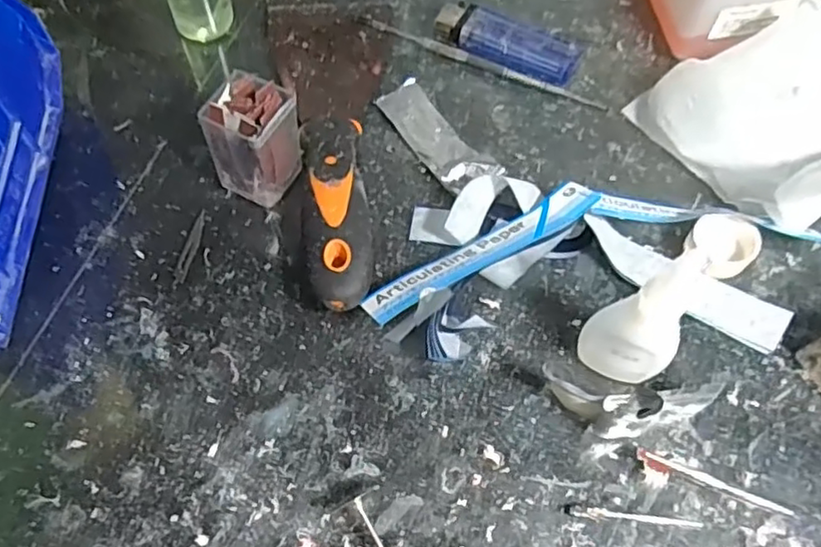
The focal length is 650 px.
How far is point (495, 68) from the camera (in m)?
0.361
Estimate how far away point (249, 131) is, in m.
0.303
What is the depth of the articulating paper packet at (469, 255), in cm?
29.8
